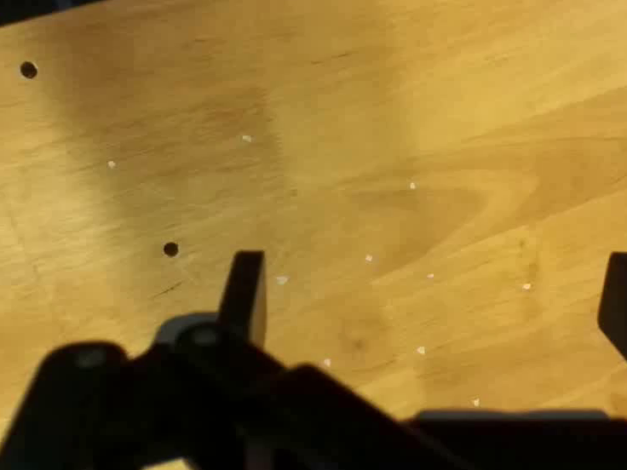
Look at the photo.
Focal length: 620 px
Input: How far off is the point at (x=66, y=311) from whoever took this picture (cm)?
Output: 40 centimeters
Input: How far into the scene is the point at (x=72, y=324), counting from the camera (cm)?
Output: 40 centimeters
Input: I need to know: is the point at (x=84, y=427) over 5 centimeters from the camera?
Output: yep
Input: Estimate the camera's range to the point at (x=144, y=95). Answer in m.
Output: 0.38 meters
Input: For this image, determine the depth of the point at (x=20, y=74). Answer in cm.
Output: 36 centimeters
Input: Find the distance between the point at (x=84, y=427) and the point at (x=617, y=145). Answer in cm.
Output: 47 centimeters
